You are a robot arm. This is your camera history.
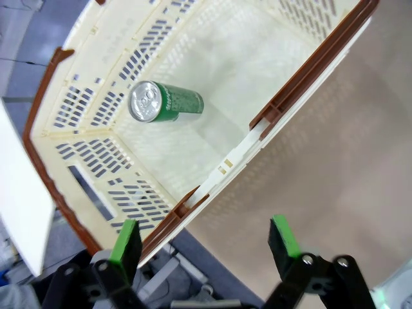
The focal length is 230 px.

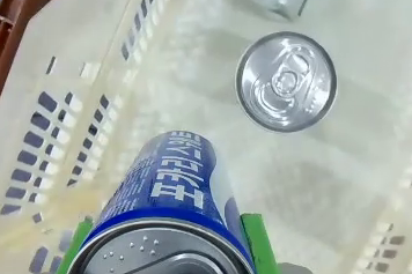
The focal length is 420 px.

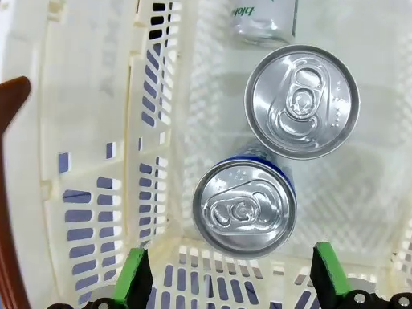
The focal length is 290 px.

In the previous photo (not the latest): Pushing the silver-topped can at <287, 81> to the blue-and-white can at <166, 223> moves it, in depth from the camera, closer
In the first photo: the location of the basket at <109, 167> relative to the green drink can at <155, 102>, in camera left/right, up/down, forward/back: 103 millimetres left, 81 millimetres down and 108 millimetres forward
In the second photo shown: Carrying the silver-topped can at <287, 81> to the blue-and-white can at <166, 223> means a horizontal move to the left in the frame.
